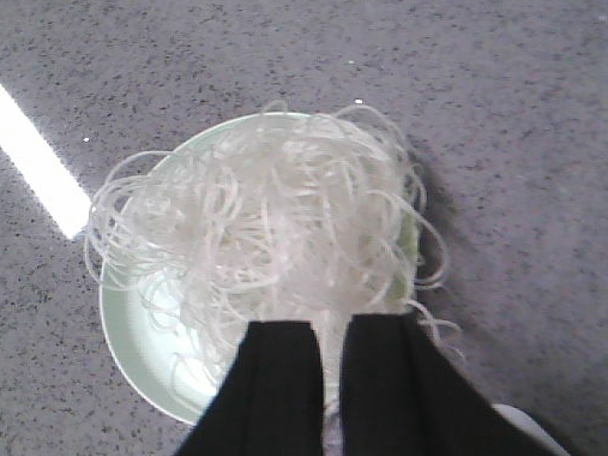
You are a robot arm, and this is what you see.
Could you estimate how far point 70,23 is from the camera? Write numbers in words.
Eighteen inches
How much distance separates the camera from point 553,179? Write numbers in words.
Thirteen inches
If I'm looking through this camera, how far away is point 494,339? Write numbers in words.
Twelve inches
